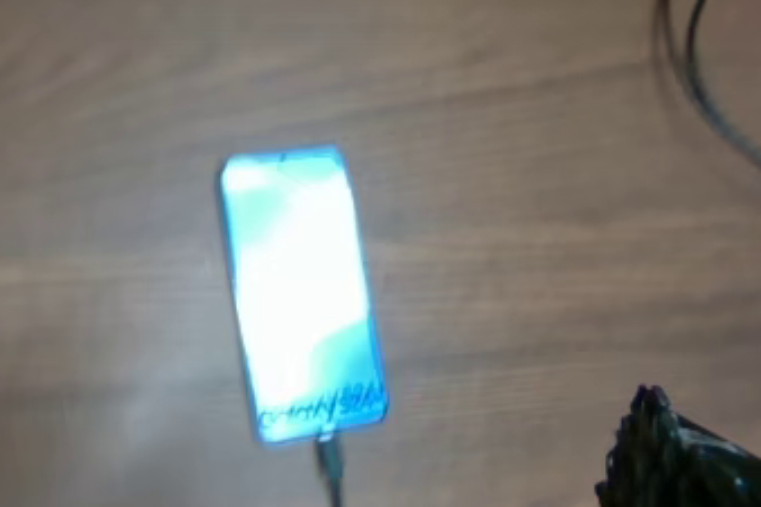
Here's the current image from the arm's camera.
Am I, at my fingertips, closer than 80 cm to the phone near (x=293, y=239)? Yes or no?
Yes.
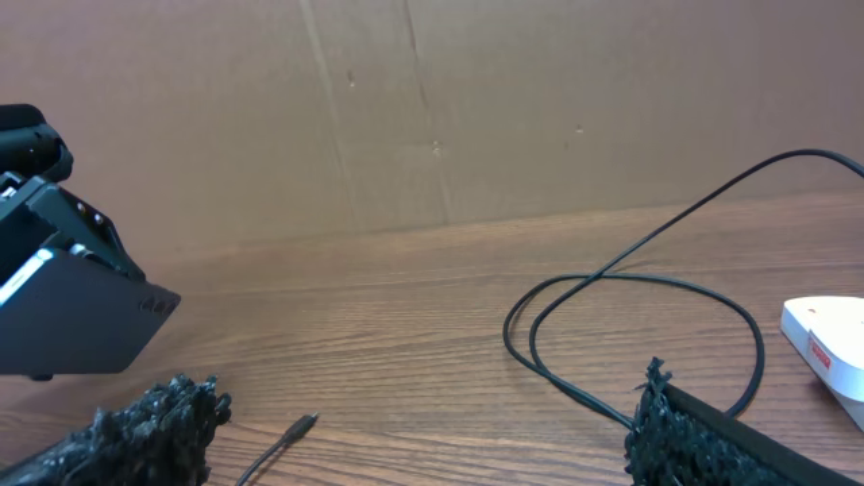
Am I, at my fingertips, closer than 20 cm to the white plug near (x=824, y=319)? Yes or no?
No.
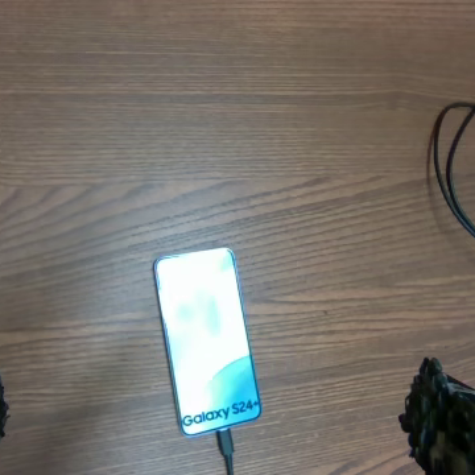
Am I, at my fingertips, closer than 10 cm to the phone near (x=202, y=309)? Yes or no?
No.
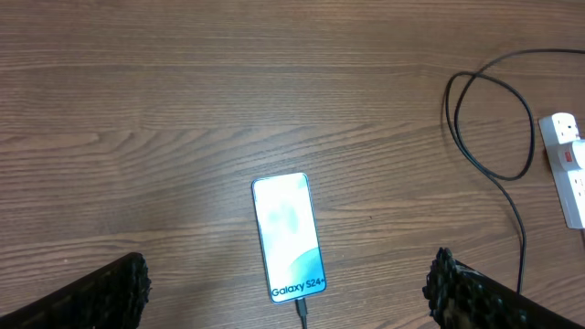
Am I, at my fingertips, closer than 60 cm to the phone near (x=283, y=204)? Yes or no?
Yes.
